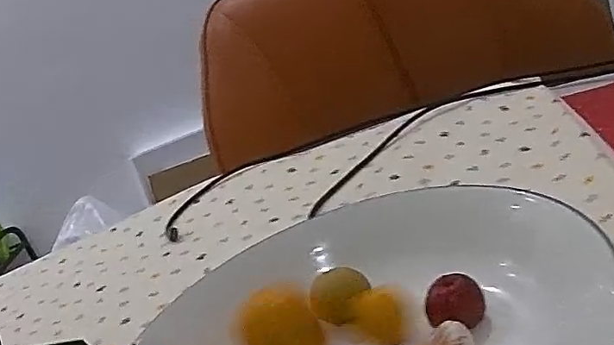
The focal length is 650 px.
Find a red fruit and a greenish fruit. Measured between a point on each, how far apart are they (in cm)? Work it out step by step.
Red fruit: at (454, 300), depth ≈ 25.8 cm
Greenish fruit: at (338, 296), depth ≈ 27.7 cm
Gap in the image plane ≈ 4.8 cm
Depth gap = 27.7 − 25.8 = 1.9 cm
Total distance = √(gap in the image plane² + depth gap²) = √(4.8² + 1.9²) = 5.2 cm
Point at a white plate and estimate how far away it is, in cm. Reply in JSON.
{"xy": [605, 257], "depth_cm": 21.8}
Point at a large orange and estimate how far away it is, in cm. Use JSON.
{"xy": [282, 336], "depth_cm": 26.4}
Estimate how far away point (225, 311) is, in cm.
30.5
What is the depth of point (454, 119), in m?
0.497
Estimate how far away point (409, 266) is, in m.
0.304
